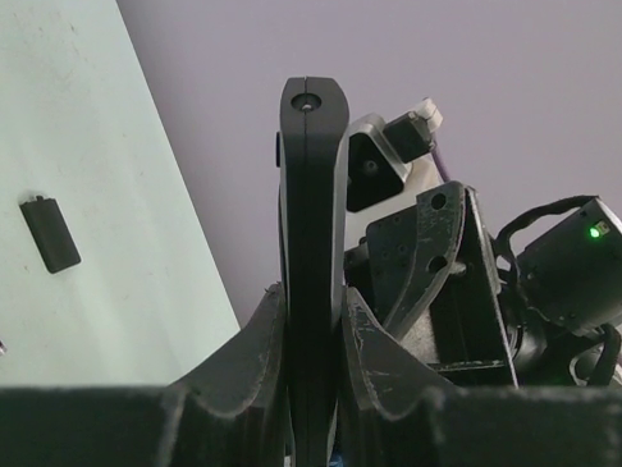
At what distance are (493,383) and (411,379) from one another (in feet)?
0.402

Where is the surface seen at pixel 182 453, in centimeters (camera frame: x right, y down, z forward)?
(-1.0, 1.7, 3.9)

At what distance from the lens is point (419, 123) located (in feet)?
0.848

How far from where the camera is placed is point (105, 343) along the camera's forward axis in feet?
1.346

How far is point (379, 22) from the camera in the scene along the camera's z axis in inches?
28.74

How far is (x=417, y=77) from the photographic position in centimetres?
73.1

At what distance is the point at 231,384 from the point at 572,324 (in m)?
0.237

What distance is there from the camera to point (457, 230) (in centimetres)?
20.6

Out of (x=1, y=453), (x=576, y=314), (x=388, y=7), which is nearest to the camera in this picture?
(x=1, y=453)

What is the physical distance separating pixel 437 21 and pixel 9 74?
56.4 centimetres

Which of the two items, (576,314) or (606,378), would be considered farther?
(606,378)

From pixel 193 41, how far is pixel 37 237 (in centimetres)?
49.8

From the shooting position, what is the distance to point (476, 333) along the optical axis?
0.653 feet

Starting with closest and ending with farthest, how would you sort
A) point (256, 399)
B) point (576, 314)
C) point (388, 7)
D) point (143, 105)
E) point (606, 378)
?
point (256, 399) → point (576, 314) → point (606, 378) → point (143, 105) → point (388, 7)

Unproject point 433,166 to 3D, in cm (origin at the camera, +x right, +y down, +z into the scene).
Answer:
(6.7, -3.6, 26.9)

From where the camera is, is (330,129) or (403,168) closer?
(330,129)

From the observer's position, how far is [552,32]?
0.701 metres

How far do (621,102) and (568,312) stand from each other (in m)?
0.587

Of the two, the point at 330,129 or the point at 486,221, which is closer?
the point at 330,129

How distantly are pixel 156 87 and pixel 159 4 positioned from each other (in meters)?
0.128

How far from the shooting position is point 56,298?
0.371 metres

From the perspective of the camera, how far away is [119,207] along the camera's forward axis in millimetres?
511

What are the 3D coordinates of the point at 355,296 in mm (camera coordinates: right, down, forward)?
(12, 17, 137)
